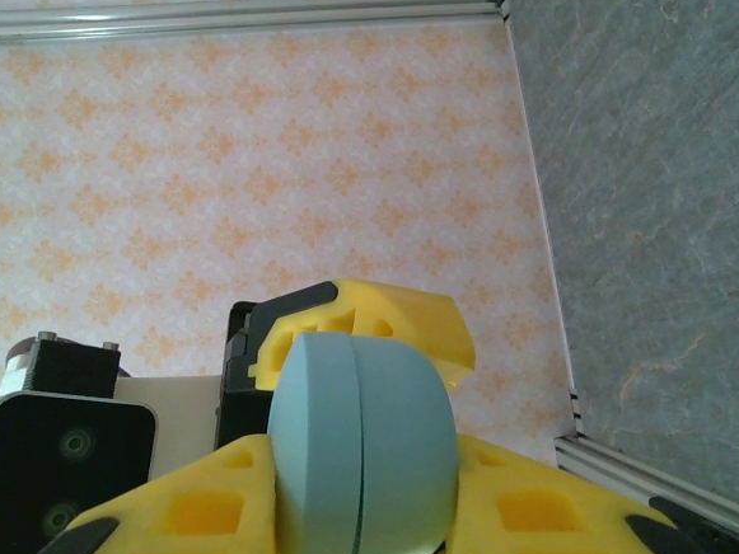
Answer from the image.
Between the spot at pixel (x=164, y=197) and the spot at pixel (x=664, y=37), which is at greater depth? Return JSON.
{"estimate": "spot at pixel (x=164, y=197)"}
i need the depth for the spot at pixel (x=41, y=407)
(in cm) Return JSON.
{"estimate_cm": 12.5}
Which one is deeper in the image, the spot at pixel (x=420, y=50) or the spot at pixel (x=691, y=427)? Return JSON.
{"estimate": "spot at pixel (x=420, y=50)"}
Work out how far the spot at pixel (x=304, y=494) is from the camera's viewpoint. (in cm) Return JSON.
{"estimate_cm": 7.1}
